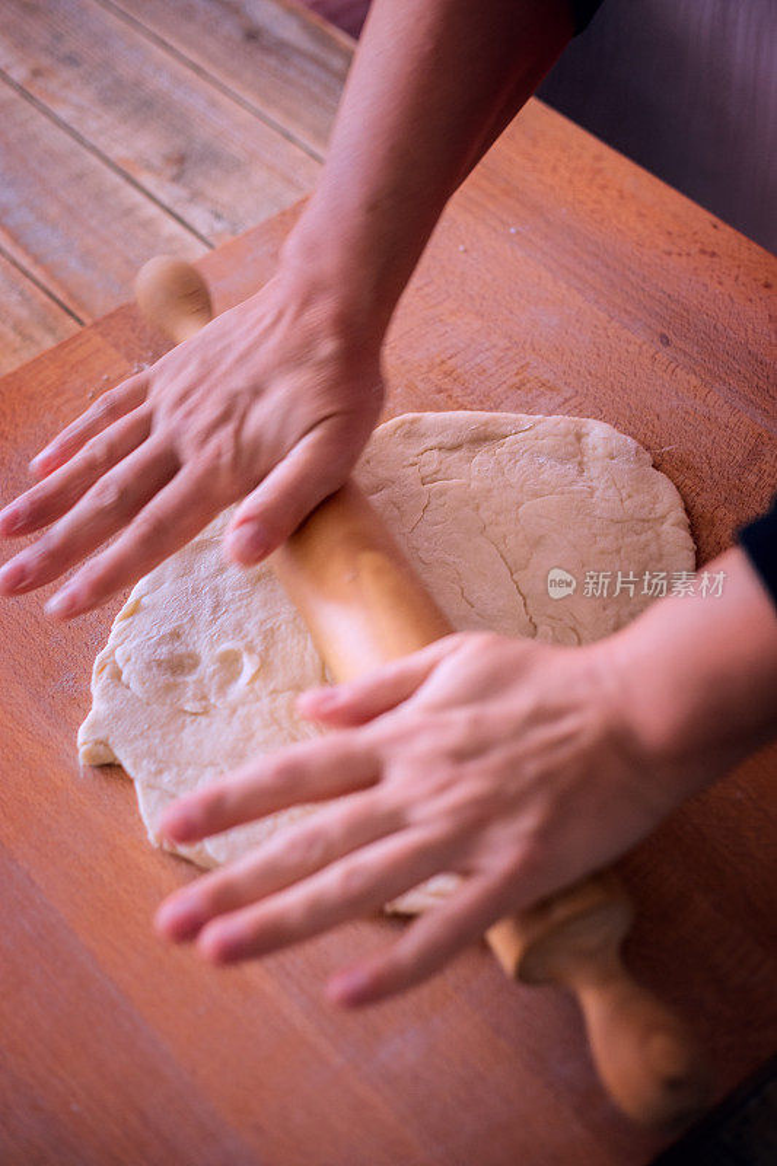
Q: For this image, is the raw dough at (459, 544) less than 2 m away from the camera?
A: yes
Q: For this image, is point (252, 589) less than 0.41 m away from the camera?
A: no
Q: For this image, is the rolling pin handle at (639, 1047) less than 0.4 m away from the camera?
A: no
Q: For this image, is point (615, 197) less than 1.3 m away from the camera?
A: yes
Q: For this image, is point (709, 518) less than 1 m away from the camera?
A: yes
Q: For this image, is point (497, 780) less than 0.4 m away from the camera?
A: no
